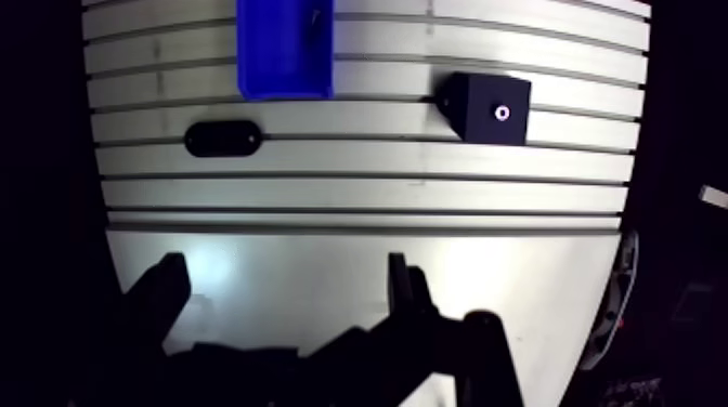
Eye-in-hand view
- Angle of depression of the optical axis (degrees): 70
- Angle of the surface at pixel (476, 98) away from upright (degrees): 88
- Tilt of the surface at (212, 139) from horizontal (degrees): 23
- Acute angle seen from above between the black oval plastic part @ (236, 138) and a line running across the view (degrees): 3
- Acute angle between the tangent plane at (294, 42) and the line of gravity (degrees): 88
